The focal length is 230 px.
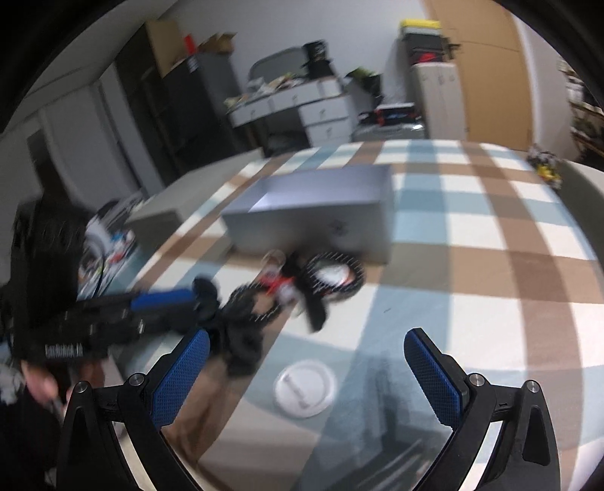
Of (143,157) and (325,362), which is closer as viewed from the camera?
(325,362)

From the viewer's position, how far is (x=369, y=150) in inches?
19.61

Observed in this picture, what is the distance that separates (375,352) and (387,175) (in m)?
0.160

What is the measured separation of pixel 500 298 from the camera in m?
0.138

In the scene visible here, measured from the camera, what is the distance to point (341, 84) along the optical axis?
135.1cm

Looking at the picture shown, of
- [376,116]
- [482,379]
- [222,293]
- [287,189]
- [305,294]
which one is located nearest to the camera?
[482,379]

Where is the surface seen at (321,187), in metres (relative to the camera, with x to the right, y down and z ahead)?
(0.017, -0.094, 0.285)

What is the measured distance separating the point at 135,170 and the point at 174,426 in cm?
336.0

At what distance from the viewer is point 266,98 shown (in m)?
1.434

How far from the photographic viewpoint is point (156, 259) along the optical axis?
1.215 feet

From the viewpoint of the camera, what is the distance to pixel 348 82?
4.884 ft

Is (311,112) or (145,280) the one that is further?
(311,112)

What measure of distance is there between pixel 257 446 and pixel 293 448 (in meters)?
0.025

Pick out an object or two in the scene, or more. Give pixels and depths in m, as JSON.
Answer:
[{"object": "box", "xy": [313, 215], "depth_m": 0.202}, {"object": "white round disc", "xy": [304, 387], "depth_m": 0.140}]

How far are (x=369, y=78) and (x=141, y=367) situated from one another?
1.957 meters

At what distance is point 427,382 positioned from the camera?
80mm

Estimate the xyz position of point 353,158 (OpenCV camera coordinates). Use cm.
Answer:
(10.1, -22.9, 47.6)

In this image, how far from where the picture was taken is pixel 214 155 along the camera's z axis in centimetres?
190.0
